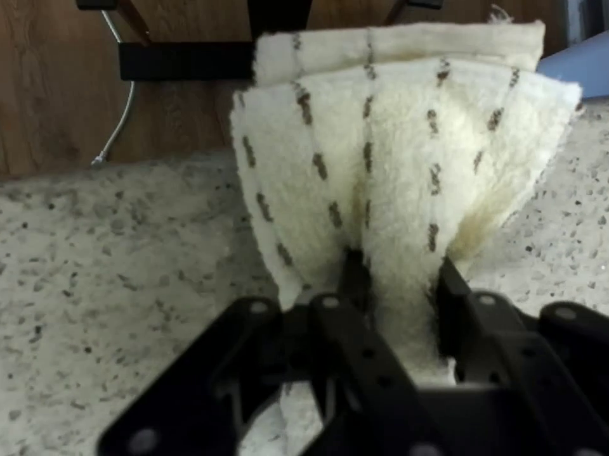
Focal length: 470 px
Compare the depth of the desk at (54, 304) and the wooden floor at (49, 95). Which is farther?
The wooden floor

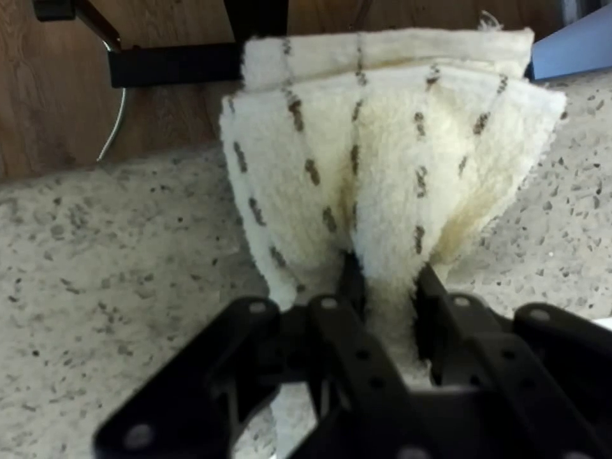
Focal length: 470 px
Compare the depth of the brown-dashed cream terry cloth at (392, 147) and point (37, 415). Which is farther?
Point (37, 415)

